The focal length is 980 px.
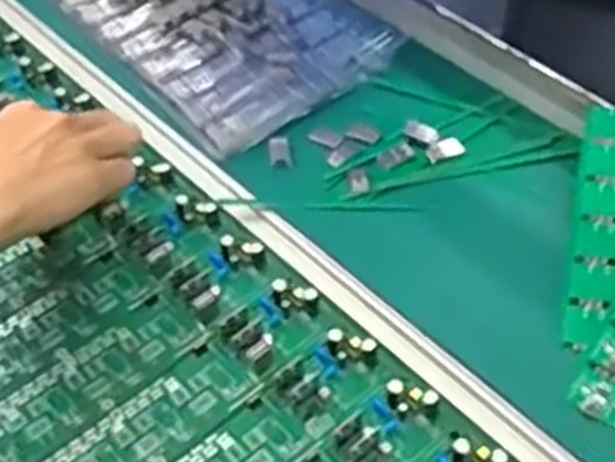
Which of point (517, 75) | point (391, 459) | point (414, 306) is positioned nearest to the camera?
point (391, 459)

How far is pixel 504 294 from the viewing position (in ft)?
1.950

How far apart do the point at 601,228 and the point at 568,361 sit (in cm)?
9.1

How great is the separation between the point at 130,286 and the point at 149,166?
10.3cm

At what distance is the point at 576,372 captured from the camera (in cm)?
54.8

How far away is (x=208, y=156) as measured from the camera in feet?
2.259

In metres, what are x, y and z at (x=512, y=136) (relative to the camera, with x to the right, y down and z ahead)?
(0.145, -0.067, 0.686)

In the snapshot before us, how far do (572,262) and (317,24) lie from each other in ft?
1.006

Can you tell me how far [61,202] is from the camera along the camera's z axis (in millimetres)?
564

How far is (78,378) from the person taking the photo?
58.8 cm

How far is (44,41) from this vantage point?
88.2cm

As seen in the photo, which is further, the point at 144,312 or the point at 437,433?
the point at 144,312

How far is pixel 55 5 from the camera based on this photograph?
87.5cm

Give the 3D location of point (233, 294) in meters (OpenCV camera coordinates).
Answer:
(-0.047, 0.040, 0.623)

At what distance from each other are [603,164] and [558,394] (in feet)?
0.523

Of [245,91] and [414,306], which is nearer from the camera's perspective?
[414,306]

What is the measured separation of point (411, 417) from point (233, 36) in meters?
0.366

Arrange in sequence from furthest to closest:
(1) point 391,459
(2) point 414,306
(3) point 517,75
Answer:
1. (3) point 517,75
2. (2) point 414,306
3. (1) point 391,459

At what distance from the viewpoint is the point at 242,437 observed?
0.553m

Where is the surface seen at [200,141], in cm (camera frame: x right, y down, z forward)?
(-7.6, -6.4, 70.1)

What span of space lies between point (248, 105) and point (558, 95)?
0.222m

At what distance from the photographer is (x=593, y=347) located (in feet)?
1.808
